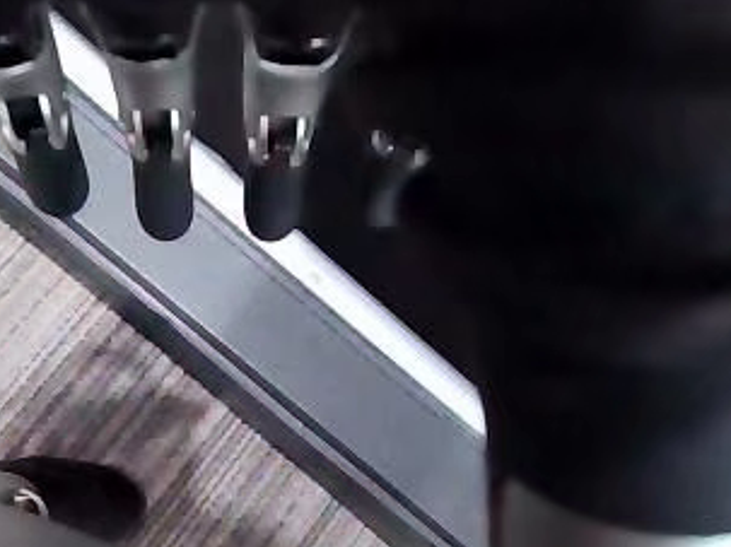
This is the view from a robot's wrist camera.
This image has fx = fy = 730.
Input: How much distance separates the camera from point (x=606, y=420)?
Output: 70 millimeters
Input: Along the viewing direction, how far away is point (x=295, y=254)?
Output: 469 millimeters
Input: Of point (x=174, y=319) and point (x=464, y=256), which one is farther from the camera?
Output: Point (x=174, y=319)
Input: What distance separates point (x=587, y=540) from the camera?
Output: 76 millimeters
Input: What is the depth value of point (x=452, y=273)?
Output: 73 millimeters
